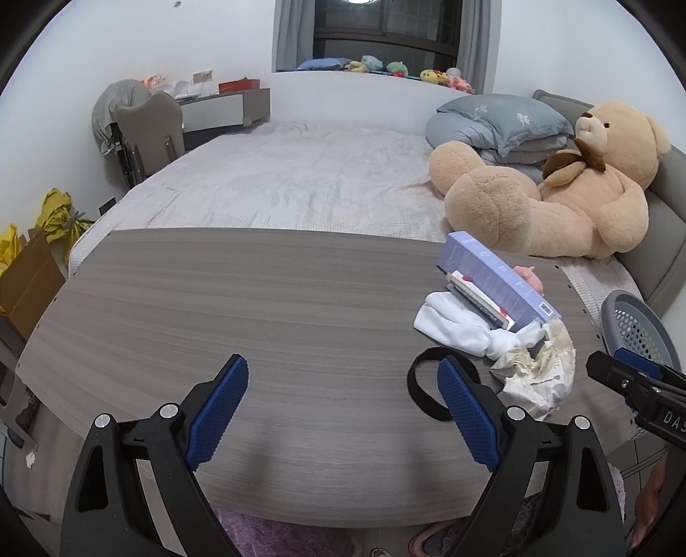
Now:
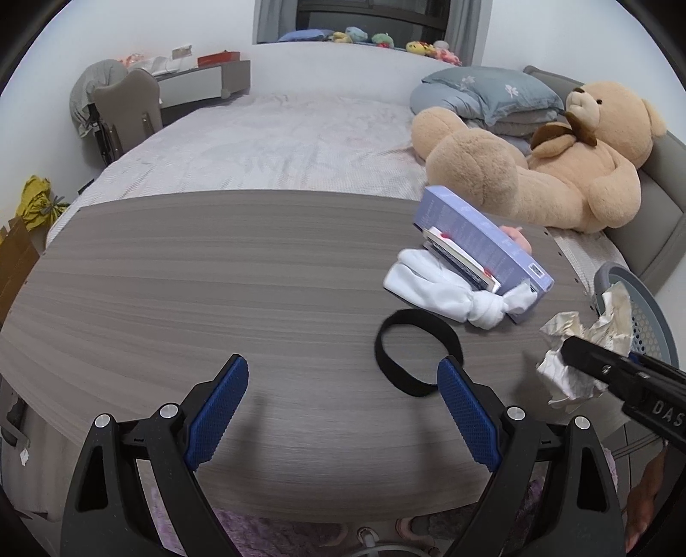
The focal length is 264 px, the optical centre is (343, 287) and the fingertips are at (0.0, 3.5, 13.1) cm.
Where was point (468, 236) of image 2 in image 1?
[486, 279]
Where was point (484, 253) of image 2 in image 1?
[500, 294]
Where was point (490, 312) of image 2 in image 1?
[505, 348]
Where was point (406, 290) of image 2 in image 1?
[433, 330]
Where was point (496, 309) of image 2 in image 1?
[510, 345]
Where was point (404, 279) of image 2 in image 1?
[431, 320]
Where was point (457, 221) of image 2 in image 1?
[477, 265]
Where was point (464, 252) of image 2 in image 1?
[483, 293]
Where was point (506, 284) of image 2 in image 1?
[520, 322]
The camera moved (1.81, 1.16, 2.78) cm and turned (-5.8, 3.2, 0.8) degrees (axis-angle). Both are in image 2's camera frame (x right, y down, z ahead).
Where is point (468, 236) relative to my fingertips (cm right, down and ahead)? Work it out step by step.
Match in image 1: (486, 279)
Lens distortion: too large to triangulate
Depth ≈ 21.3 cm
Right of the camera ≈ 11.2 cm
Down from the camera ≈ -4.5 cm
Offset = (right, down, depth) - fingertips = (11.2, -4.5, 21.3) - (0.0, 3.5, 13.1) = (11.2, -8.0, 8.2) cm
Would the fingertips close on that exact spot? no
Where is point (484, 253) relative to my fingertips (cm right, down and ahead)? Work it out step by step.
Match in image 1: (500, 294)
Lens distortion: too large to triangulate
Depth ≈ 20.5 cm
Right of the camera ≈ 12.2 cm
Down from the camera ≈ -2.9 cm
Offset = (right, down, depth) - fingertips = (12.2, -2.9, 20.5) - (0.0, 3.5, 13.1) = (12.2, -6.4, 7.4) cm
Would the fingertips close on that exact spot? no
